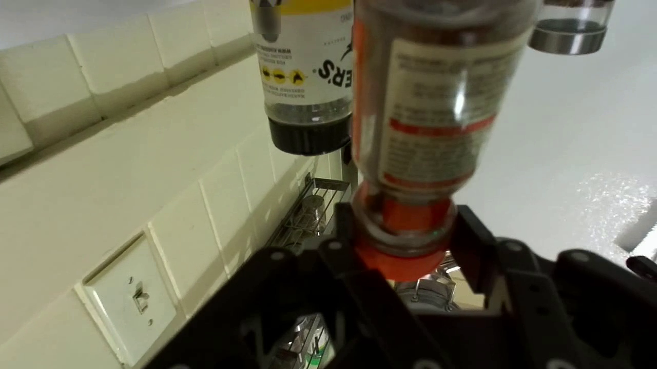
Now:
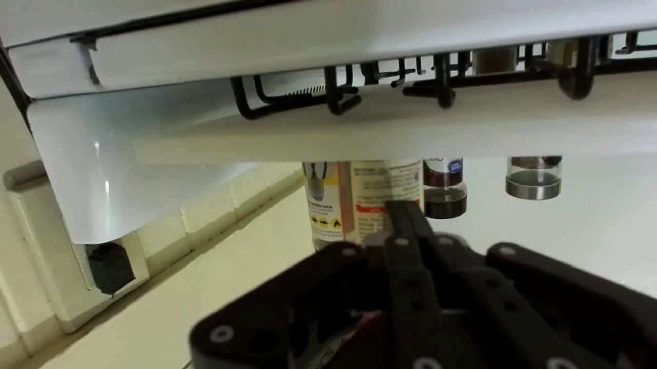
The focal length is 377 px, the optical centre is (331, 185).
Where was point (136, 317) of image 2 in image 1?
[17, 200]
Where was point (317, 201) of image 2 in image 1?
[269, 42]
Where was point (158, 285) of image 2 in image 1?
[47, 159]
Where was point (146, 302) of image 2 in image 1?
[30, 181]
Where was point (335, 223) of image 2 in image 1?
[296, 77]
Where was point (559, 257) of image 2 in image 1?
[535, 150]
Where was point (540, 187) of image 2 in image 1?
[578, 36]
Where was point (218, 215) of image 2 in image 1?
[140, 74]
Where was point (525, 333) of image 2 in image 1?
on the gripper
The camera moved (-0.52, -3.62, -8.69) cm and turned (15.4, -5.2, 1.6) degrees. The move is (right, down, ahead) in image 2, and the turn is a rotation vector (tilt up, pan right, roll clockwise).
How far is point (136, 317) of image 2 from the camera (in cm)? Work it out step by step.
Match in image 1: (17, 200)
Lens distortion: small
Without the rotation = (17, 200) rotated by (-15.4, 5.2, -1.6) degrees = (59, 309)
Shift in x = 59 - 136 = -77 px
Pixels from centre = 59 - 331 = -272 px
Depth = (focal length × move right - pixels from centre × move ahead) / shift = (377 × (-0.52) - (-272) × (-8.69)) / (-77) = (-196.04 - 2363.68) / (-77) = -2559.72 / (-77) = 33.2 cm
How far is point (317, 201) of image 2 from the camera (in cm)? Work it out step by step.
Match in image 1: (269, 42)
Lens distortion: small
Without the rotation = (269, 42) rotated by (-15.4, 5.2, -1.6) degrees = (304, 152)
Shift in y = 152 - 201 = -49 px
Pixels from centre = 152 - 185 = -33 px
Depth = (focal length × move down - pixels from centre × move ahead) / shift = (377 × (-3.62) - (-33) × (-8.69)) / (-49) = (-1364.74 - 286.77) / (-49) = -1651.51 / (-49) = 33.7 cm
